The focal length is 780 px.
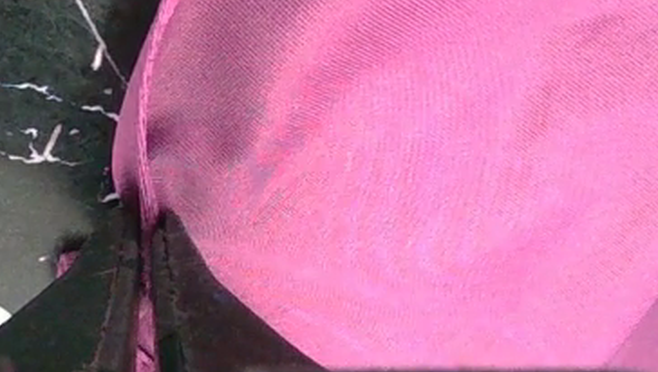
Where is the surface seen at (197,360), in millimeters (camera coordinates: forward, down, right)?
(77, 17, -13)

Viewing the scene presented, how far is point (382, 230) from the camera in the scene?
16.5cm

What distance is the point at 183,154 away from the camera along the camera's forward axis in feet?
0.443

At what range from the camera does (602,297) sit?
7.86 inches

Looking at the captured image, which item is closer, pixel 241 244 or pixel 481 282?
pixel 241 244

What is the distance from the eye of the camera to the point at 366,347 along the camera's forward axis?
19.1 centimetres

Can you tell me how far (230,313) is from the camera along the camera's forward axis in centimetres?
9.4

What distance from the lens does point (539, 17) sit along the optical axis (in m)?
0.145

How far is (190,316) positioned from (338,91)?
0.195 feet

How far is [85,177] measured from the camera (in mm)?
135

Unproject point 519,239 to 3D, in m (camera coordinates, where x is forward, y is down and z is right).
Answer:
(0.179, 0.011, 0.039)

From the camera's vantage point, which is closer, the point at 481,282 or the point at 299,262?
the point at 299,262

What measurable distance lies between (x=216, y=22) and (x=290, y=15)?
12mm

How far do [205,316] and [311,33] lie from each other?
0.182ft

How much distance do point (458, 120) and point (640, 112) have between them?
3.8 cm

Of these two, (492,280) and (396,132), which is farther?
(492,280)

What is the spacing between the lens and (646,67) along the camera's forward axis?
0.159 m

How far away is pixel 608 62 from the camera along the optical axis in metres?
0.156

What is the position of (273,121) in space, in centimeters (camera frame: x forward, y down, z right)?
(13.7, -1.1, -1.0)

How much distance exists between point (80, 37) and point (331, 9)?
0.040 m

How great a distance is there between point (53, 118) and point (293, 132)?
42mm
